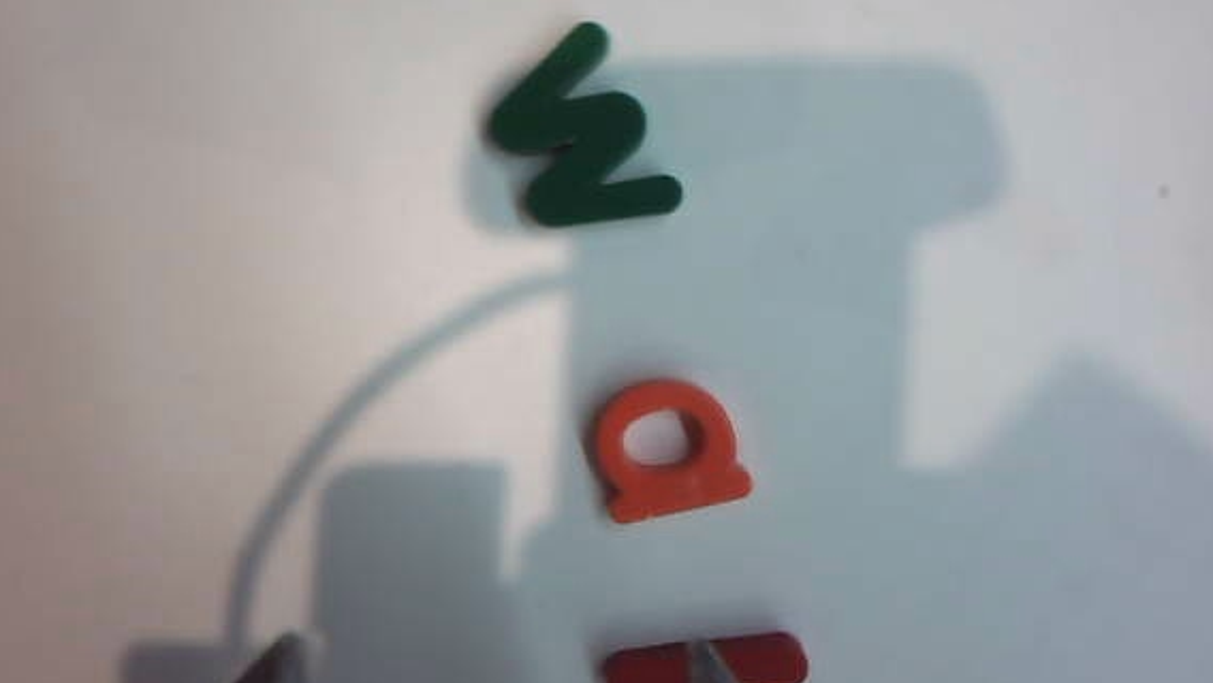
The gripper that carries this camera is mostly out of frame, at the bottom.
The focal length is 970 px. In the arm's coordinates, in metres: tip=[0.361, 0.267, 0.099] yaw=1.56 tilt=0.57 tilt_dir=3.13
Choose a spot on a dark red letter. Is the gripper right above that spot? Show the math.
Dark red letter: pixel (654, 675)
Where the gripper would land: (535, 514)
Error right in the picture ≈ 0.019 m
Error up in the picture ≈ -0.024 m
Picture right, in the arm's axes = (cos(yaw), sin(yaw)) = (cos(1.56), sin(1.56)) = (0.011, 1.000)
Picture up, in the arm's axes = (-sin(yaw), cos(yaw)) = (-1.000, 0.011)
Move = error right × picture right + error up × picture up = 0.019 × (0.011, 1.000) + (-0.024) × (-1.000, 0.011) = (0.024, 0.019) m
Target = tip + move = (0.361, 0.267) + (0.024, 0.019) = (0.385, 0.286) m
Distance to move = √(0.024² + 0.019²) = 0.031 m
Lined up (within 0.02 m)? 0.031 ≥ 0.02, so no
